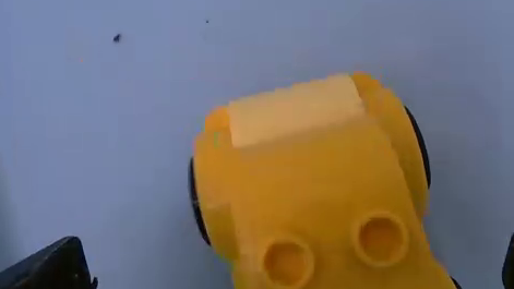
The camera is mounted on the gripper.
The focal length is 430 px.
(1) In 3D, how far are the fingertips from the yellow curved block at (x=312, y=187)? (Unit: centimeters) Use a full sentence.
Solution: The Euclidean distance from the gripper fingertips to the yellow curved block at (x=312, y=187) is 2.5 centimeters.
